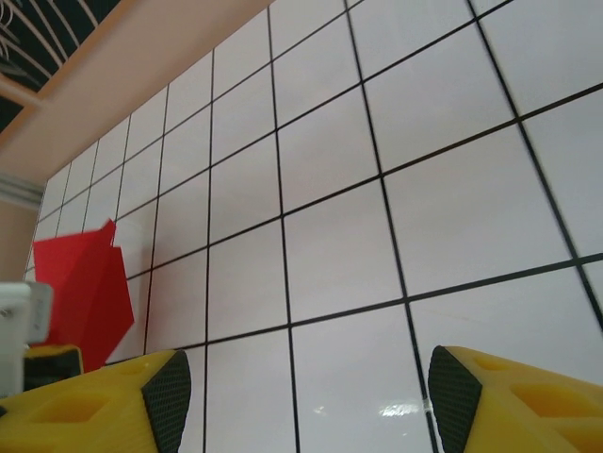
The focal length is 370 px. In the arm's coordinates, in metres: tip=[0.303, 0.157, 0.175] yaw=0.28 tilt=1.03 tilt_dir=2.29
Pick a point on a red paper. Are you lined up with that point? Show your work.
Red paper: pixel (85, 293)
Going straight down, the gripper lands at: (475, 382)
Gap right in the picture ≈ -0.318 m
Gap up in the picture ≈ 0.087 m
Picture right, in the arm's axes = (cos(yaw), sin(yaw)) = (cos(0.28), sin(0.28)) = (0.961, 0.276)
Picture up, in the arm's axes = (-sin(yaw), cos(yaw)) = (-0.276, 0.961)
Move = gap right × picture right + gap up × picture up = -0.318 × (0.961, 0.276) + 0.087 × (-0.276, 0.961) = (-0.330, -0.004) m
New position = tip + move = (0.303, 0.157) + (-0.330, -0.004) = (-0.027, 0.153) m
Distance to move = √((-0.330)² + (-0.004)²) = 0.330 m
Lined up (within 0.02 m)? 0.330 ≥ 0.02, so no
